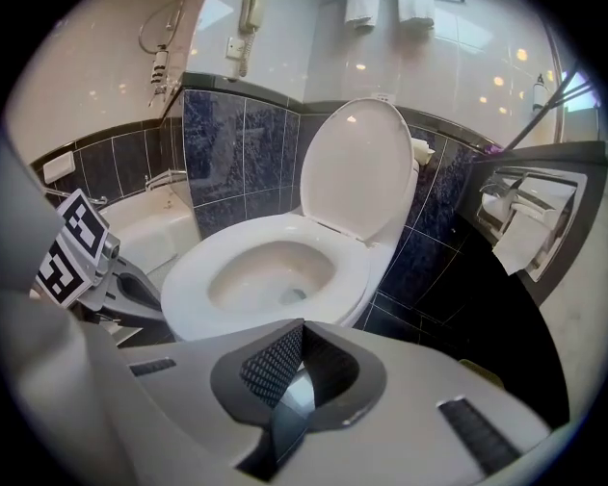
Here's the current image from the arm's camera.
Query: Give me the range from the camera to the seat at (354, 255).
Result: Roughly 0.358 m from the viewpoint.
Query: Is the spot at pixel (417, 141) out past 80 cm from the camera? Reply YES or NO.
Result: NO.
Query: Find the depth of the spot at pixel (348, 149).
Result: The spot at pixel (348, 149) sits about 0.407 m away.
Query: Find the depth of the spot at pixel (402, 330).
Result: The camera is 0.563 m from the spot at pixel (402, 330).
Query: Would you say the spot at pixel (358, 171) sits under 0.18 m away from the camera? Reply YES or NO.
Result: NO.
